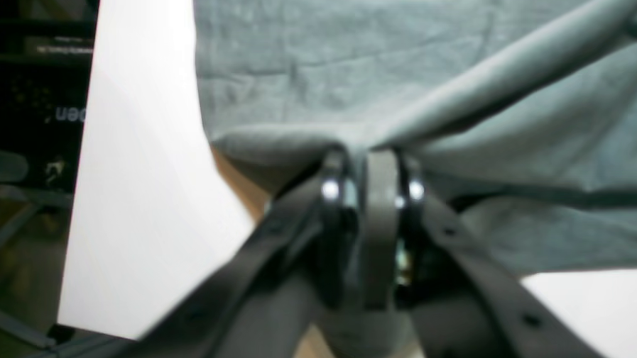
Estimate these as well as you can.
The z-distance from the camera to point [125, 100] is 0.305 m.
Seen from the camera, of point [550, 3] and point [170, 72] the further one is point [170, 72].
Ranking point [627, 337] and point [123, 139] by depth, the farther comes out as point [123, 139].
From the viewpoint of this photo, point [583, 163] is 0.176 m away.
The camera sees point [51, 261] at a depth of 1.304 m.
